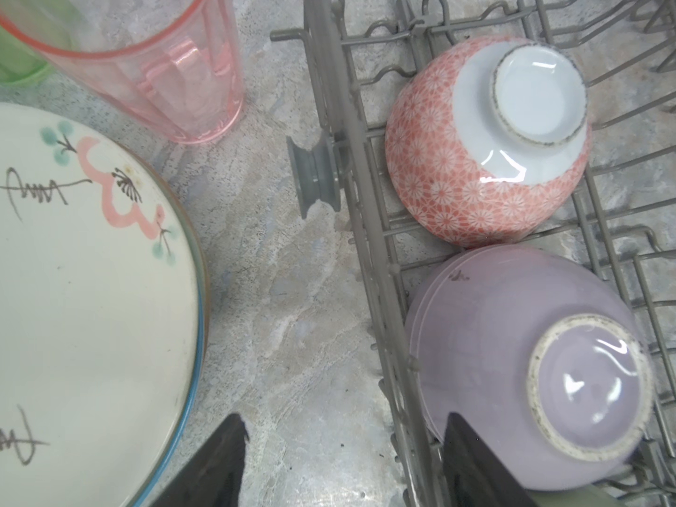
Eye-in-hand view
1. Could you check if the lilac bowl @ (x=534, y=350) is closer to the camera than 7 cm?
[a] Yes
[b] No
[b] No
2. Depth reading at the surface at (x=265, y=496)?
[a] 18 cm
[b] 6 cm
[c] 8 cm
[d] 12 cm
[a] 18 cm
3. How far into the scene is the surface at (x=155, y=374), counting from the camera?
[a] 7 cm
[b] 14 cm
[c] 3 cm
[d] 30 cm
[b] 14 cm
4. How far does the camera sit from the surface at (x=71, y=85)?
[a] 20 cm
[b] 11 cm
[a] 20 cm
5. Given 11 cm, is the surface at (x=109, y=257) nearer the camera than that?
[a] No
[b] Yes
[a] No
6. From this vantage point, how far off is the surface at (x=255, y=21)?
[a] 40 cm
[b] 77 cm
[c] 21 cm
[c] 21 cm
